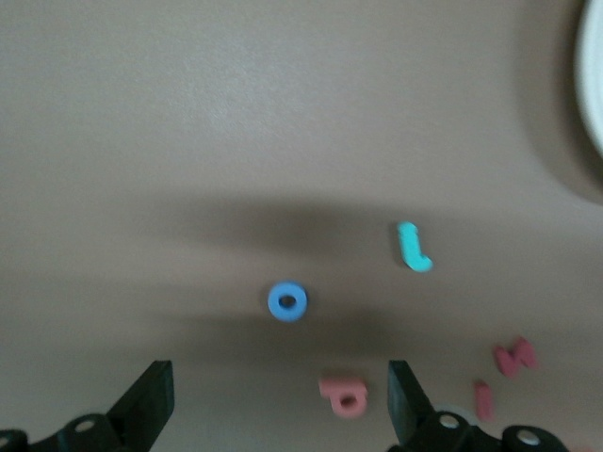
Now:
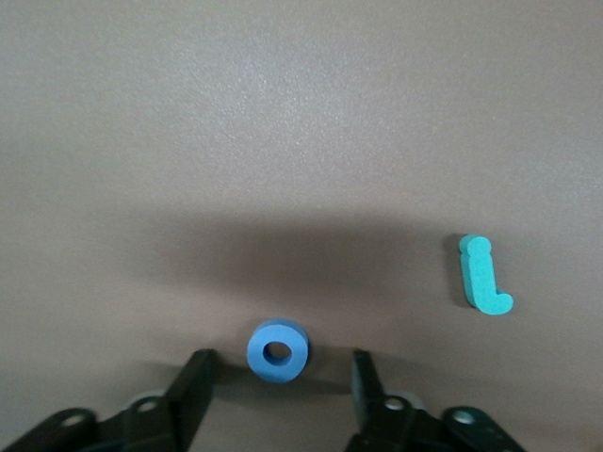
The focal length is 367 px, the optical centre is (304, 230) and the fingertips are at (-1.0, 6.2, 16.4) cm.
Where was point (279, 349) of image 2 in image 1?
[288, 299]
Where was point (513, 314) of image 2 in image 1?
[433, 271]
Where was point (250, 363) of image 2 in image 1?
[271, 311]
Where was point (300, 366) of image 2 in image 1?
[303, 309]
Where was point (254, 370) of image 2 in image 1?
[274, 315]
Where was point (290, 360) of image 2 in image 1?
[296, 306]
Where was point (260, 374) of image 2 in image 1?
[278, 317]
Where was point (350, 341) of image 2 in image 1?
[332, 293]
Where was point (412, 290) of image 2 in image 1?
[369, 257]
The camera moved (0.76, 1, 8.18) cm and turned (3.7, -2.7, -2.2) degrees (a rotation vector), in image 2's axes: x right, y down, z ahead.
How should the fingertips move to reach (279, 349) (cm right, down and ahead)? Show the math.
Same point in image 1: (288, 299)
Lens distortion: small
Corrected for the turn = (288, 299) rotated by (-3.7, 2.7, 2.2) degrees = (302, 323)
Disparity in y = 323 - 349 = -26 px
Pixels from centre = 323 - 230 = 93 px
Depth = (focal length * move down - pixels from centre * move ahead) / disparity = (367 * 1 - 93 * 8.18) / (-26) = (367 - 760.74) / (-26) = -393.74 / (-26) = 15.1 cm
Right of the camera = (x - centre x) * depth / focal length = (279 - 304) * 15.1 / 367 = -1.0 cm
Down from the camera = (y - centre y) * depth / focal length = (349 - 230) * 15.1 / 367 = 4.9 cm
Offset = (right, down, depth) - fingertips = (-1.0, 4.9, 15.1) - (-1.0, 6.2, 16.4) = (0.0, -1.3, -1.3) cm
If I closed now, would that point be between the fingertips? maybe
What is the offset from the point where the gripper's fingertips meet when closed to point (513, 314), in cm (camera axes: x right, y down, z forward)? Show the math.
Same point in image 1: (433, 271)
Lens distortion: small
Corrected for the turn = (433, 271) rotated by (-3.7, 2.7, 2.2) degrees = (452, 302)
Disparity in x = 452 - 513 = -61 px
Pixels from centre = 452 - 304 = 148 px
Depth = (focal length * move right - pixels from centre * move ahead) / disparity = (367 * 0.76 - 148 * 8.18) / (-61) = (278.92 - 1210.64) / (-61) = -931.72 / (-61) = 15.3 cm
Right of the camera = (x - centre x) * depth / focal length = (513 - 304) * 15.3 / 367 = 8.7 cm
Down from the camera = (y - centre y) * depth / focal length = (314 - 230) * 15.3 / 367 = 3.5 cm
Offset = (right, down, depth) - fingertips = (8.7, 3.5, 15.3) - (-1.0, 6.2, 16.4) = (9.7, -2.7, -1.1) cm
If I closed now, would that point be between the fingertips? no
